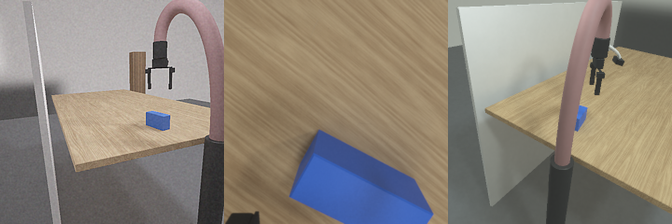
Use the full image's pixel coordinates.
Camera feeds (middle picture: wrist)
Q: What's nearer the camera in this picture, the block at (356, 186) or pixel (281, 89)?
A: the block at (356, 186)
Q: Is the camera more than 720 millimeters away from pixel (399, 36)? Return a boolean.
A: false
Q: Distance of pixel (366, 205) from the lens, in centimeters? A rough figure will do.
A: about 25 centimeters
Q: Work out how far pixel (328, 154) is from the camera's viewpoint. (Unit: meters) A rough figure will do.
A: about 0.26 meters
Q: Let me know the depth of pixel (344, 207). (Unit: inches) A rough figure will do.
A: about 10 inches
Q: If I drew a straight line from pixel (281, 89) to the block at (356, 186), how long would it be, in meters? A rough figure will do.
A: about 0.12 meters
